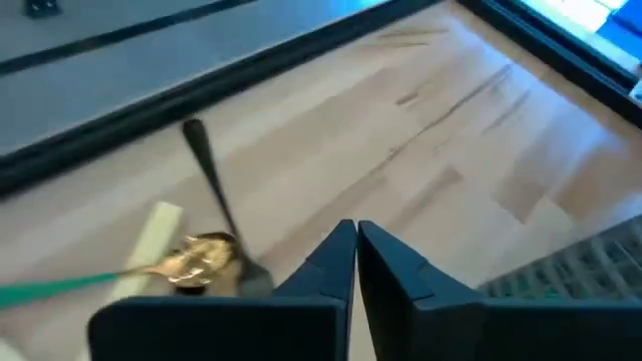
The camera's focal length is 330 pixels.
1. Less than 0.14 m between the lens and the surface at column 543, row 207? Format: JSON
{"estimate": false}
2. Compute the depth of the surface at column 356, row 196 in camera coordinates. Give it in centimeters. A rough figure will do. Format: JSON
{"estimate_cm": 29}
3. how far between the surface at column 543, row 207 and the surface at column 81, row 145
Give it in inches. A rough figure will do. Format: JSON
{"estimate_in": 16}
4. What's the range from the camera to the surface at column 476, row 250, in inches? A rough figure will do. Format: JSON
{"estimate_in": 11}
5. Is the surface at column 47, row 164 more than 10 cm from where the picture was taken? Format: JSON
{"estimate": true}
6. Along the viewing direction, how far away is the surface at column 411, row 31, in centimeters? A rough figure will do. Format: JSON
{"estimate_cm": 44}
